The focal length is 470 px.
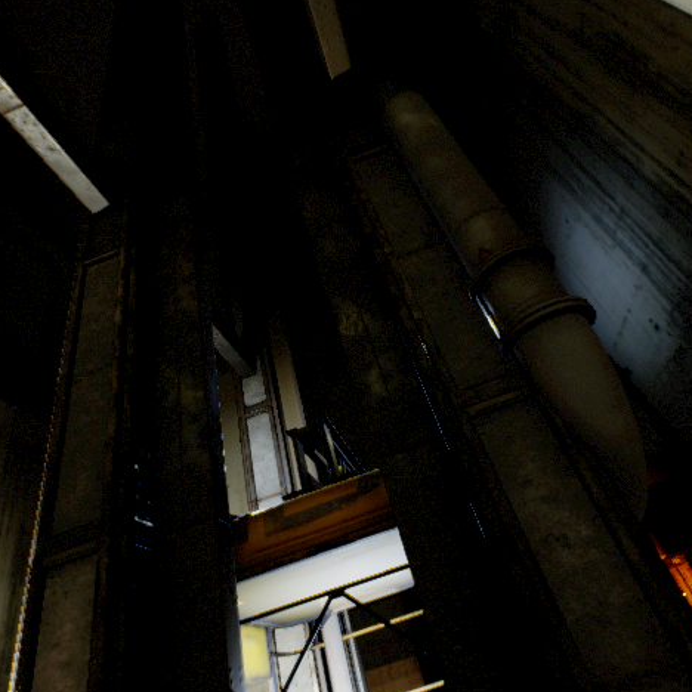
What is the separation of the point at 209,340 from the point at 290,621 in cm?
374

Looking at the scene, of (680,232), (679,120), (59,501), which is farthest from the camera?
(680,232)

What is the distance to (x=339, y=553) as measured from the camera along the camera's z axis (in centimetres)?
396

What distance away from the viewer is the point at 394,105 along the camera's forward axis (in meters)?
4.69

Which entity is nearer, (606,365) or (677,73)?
(606,365)

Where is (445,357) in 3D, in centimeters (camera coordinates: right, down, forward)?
(71, 7, 337)

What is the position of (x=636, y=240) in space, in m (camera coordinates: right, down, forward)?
(3.16, -1.15, 5.07)

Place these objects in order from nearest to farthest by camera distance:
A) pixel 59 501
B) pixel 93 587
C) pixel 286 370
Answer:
pixel 93 587 → pixel 59 501 → pixel 286 370

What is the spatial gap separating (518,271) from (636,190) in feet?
8.49

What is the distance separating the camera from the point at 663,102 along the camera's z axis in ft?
12.9

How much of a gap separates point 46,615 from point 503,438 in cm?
313

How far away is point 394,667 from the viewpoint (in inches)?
320

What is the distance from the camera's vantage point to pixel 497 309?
328 cm

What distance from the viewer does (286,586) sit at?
14.5 ft

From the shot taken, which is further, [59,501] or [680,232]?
[680,232]

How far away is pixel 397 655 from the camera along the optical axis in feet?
26.9

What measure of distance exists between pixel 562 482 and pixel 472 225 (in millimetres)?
1910

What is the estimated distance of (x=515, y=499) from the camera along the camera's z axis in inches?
109

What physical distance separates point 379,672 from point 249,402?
4.97 meters

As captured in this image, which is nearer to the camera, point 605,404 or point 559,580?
point 559,580

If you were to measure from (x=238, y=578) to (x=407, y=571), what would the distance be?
2306mm

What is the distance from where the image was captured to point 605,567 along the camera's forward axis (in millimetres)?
2500

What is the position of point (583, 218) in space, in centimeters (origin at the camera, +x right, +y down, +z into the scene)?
(305, -165, 598)
